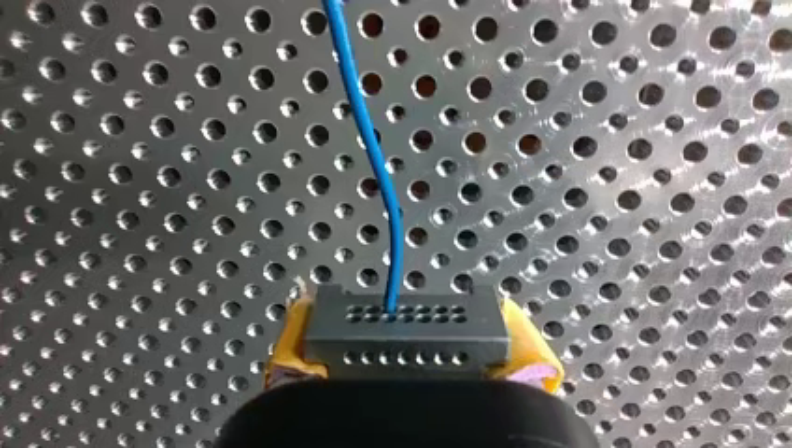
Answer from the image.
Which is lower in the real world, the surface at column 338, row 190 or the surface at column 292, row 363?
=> the surface at column 338, row 190
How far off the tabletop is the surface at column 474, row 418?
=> 0.148m
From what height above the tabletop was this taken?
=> 0.211m
